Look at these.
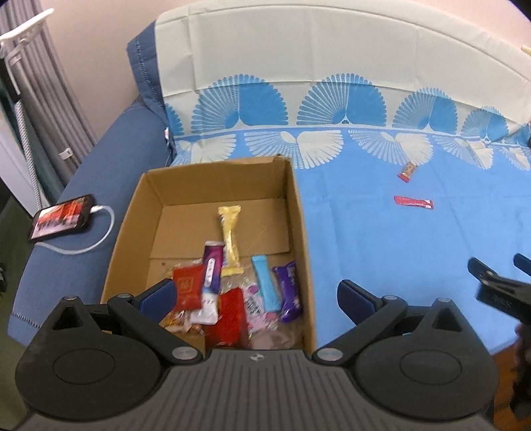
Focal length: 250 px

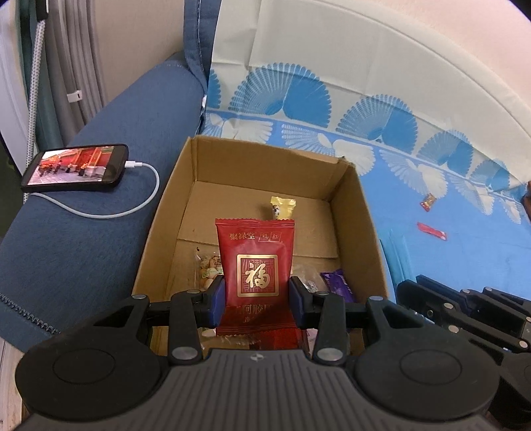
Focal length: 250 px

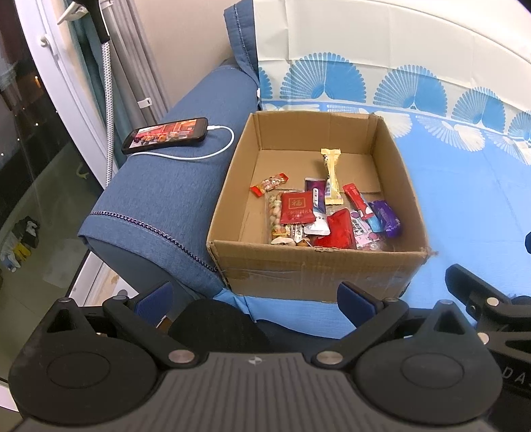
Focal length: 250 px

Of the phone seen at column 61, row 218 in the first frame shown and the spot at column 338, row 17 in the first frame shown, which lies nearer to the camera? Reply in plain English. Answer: The phone seen at column 61, row 218 in the first frame shown, I think.
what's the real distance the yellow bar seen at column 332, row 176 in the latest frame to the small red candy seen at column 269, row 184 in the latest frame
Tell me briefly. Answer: Roughly 120 mm in a straight line.
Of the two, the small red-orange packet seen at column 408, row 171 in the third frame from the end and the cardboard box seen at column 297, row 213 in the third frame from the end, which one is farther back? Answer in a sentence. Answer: I think the small red-orange packet.
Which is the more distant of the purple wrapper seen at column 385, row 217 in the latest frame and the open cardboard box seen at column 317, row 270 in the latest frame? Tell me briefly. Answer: The purple wrapper, I'd say.
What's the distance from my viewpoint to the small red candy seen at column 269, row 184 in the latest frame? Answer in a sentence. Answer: I'd estimate 477 mm.
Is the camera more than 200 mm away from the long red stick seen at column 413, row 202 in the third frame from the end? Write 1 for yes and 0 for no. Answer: 1
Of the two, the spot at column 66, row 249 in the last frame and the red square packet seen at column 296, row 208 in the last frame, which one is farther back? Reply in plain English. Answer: The spot at column 66, row 249 in the last frame, by depth.
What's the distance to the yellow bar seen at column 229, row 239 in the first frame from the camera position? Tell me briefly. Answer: Somewhere near 401 mm.
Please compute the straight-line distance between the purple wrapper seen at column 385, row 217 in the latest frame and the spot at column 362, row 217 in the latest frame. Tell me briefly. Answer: Roughly 41 mm.
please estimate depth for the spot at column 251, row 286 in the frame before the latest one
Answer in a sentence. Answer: The spot at column 251, row 286 in the frame before the latest one sits about 145 mm away.
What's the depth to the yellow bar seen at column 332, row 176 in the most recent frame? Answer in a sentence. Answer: It's roughly 447 mm from the lens.
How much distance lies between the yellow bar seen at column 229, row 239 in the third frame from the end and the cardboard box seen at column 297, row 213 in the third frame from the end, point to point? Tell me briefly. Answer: Somewhere around 121 mm.
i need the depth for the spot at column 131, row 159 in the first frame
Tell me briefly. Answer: Close to 469 mm.
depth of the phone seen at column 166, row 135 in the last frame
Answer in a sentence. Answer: The phone seen at column 166, row 135 in the last frame sits about 402 mm away.
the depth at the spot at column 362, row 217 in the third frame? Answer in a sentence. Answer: The camera is 399 mm from the spot at column 362, row 217 in the third frame.
